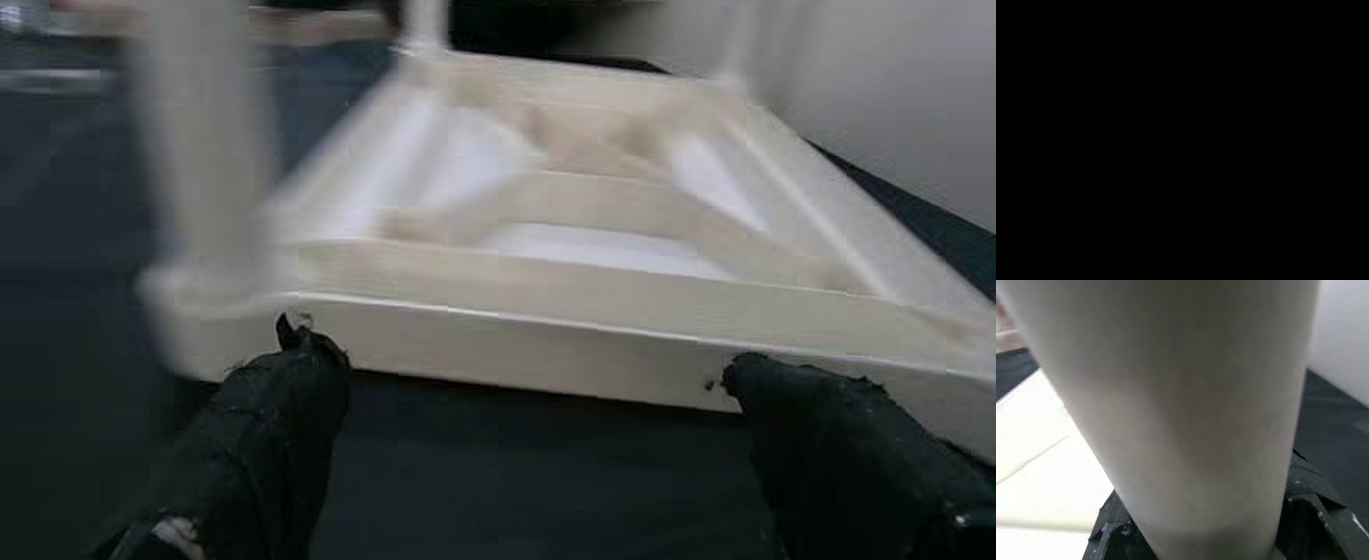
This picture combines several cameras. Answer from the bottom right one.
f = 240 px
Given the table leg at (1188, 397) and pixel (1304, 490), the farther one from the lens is pixel (1304, 490).
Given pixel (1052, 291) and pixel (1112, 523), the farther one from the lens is pixel (1112, 523).
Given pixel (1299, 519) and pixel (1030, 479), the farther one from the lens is pixel (1030, 479).
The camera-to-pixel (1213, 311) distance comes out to 0.035 metres.
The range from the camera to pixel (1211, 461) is 0.048 metres.
